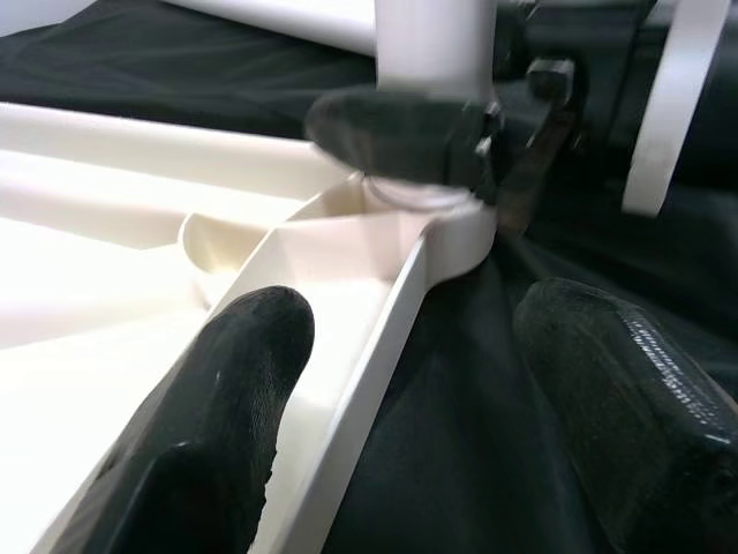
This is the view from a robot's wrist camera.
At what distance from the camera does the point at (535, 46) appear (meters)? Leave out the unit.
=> 0.123
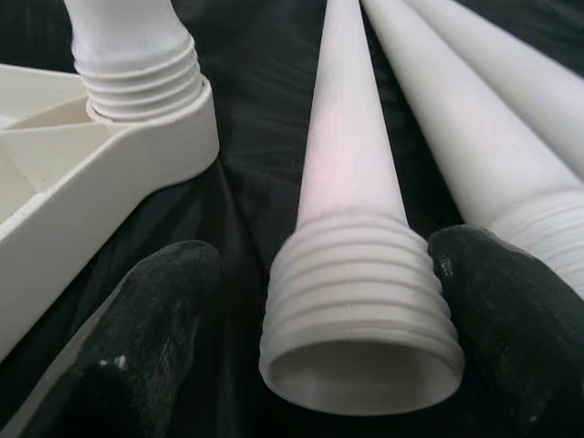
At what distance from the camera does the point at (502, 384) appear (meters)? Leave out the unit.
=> 0.063
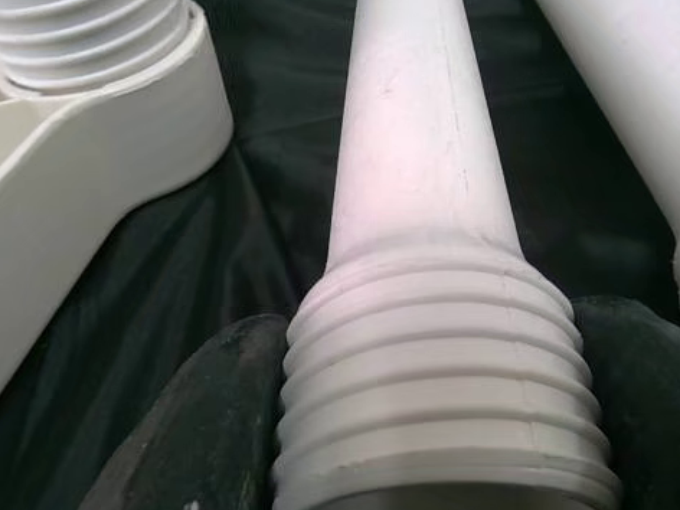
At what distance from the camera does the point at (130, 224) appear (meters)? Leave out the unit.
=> 0.165
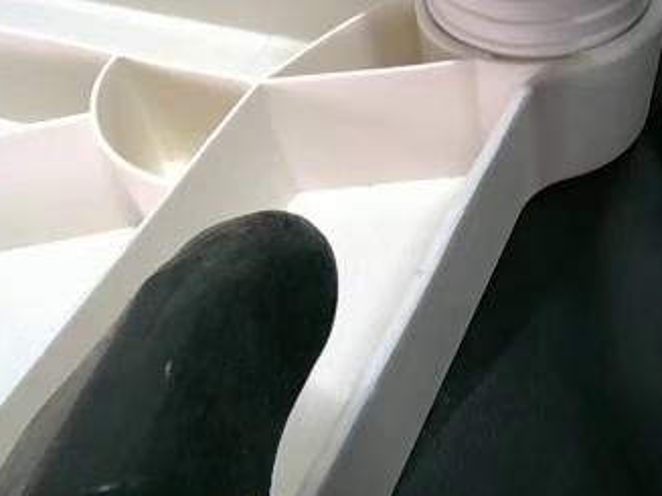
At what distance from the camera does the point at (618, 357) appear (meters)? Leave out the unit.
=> 0.142
